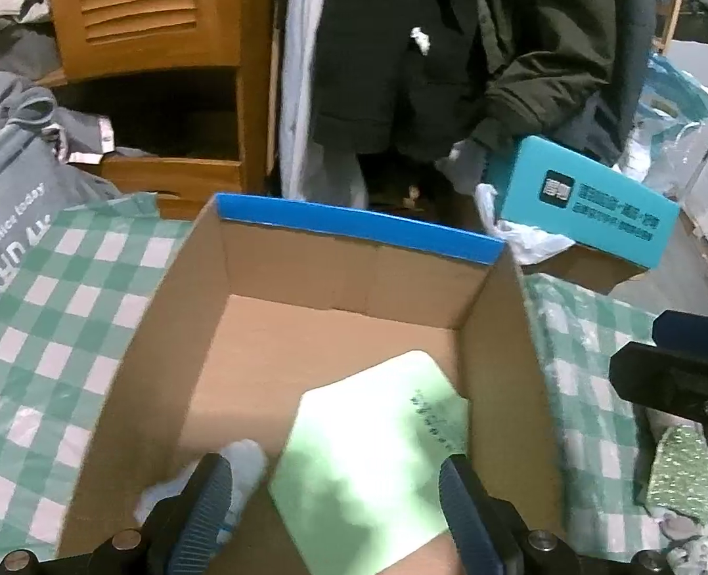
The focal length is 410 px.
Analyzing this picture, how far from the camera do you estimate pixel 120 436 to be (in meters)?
0.176

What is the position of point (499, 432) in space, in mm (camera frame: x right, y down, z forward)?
(95, 90, 234)

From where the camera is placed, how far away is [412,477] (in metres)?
0.262

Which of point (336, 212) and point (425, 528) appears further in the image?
point (336, 212)

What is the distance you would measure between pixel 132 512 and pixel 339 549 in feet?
0.443

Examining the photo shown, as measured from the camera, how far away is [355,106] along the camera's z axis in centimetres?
53.9

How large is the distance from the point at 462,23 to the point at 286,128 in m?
0.345

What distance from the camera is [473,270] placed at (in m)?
0.308

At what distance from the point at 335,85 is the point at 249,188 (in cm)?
34.8

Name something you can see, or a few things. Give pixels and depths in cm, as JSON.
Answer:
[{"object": "pale green sheet", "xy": [374, 471], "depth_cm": 26.2}]

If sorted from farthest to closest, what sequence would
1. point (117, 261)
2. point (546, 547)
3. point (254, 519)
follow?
point (117, 261)
point (254, 519)
point (546, 547)

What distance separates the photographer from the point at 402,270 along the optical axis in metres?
0.320

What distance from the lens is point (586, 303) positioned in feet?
1.293

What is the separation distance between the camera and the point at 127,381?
7.26 inches

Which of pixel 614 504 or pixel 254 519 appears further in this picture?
pixel 614 504

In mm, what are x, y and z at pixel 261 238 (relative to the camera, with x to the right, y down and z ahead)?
(-73, -40, 313)

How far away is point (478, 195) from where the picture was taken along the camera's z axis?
0.584m

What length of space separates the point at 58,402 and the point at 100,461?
17.2cm
